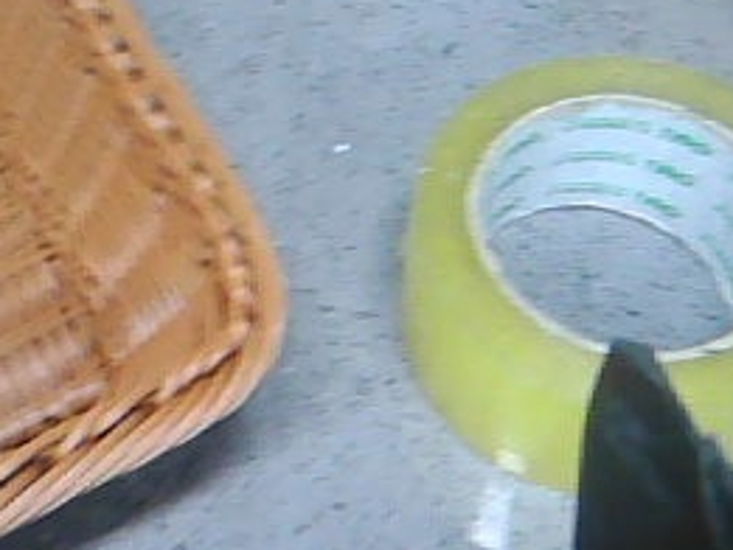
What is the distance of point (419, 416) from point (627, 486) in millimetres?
264

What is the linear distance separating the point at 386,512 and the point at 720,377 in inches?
3.50

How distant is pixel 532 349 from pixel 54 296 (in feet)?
0.426

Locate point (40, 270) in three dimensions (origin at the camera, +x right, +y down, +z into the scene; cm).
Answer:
(-8.9, -0.1, 37.0)

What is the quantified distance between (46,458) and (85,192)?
3.78 inches

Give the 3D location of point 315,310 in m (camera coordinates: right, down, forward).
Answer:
(-0.014, 0.010, 0.385)

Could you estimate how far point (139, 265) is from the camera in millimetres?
347

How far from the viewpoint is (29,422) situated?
34.3cm

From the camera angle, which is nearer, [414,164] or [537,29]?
[414,164]

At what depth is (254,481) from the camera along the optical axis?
0.355 metres

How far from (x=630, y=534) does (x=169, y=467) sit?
0.261 meters

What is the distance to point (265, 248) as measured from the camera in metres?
0.317

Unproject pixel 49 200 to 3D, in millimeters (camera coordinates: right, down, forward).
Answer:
(-87, -20, 373)

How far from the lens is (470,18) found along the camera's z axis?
0.449 metres

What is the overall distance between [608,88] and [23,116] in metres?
0.161

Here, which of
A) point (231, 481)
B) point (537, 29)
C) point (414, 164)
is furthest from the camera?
point (537, 29)

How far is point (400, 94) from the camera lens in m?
0.430

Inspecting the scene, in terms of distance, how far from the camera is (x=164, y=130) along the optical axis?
33.3cm

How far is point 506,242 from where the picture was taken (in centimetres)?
40.2

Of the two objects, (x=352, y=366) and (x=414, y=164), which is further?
(x=414, y=164)

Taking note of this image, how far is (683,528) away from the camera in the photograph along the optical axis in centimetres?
9.7

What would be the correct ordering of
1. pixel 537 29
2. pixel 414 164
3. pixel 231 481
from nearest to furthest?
pixel 231 481 → pixel 414 164 → pixel 537 29
